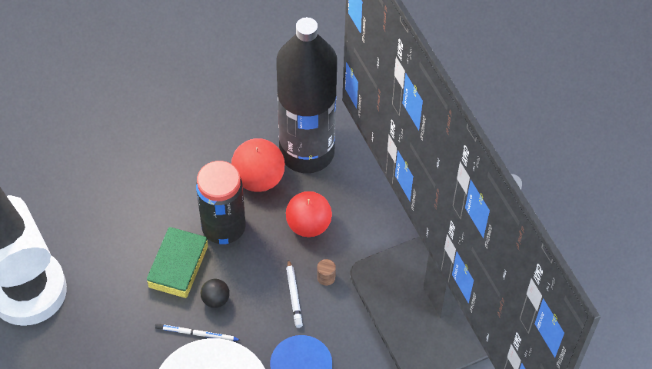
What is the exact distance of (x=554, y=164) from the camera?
6.765 feet

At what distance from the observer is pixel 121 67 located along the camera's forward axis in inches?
84.87

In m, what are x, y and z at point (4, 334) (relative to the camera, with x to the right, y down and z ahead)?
(-0.467, 0.218, 1.894)

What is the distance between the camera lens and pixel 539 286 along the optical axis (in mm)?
1456

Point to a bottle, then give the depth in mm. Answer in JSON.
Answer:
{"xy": [307, 99], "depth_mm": 1881}

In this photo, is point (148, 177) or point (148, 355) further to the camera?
point (148, 177)

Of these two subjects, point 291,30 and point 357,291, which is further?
point 291,30

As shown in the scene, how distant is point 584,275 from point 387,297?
302mm

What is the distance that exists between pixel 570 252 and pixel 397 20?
572 millimetres

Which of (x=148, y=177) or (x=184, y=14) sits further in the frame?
(x=184, y=14)

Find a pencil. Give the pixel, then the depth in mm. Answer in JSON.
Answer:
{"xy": [294, 295], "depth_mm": 1921}

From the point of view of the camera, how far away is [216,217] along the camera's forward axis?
1904 millimetres

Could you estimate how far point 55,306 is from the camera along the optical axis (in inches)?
74.76

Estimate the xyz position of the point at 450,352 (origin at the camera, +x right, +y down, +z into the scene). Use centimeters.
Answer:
(17.9, 24.2, 187.5)

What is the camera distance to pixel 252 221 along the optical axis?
2.001 metres

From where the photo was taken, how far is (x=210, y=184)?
1.871 metres

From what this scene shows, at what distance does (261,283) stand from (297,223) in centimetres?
10.5

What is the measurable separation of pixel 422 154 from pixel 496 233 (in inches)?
7.69

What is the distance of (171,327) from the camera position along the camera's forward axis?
1.894 metres
